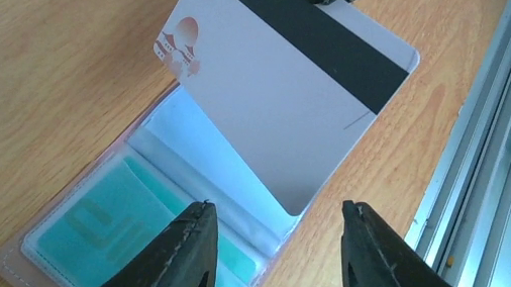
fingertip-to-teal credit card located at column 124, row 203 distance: 5 inches
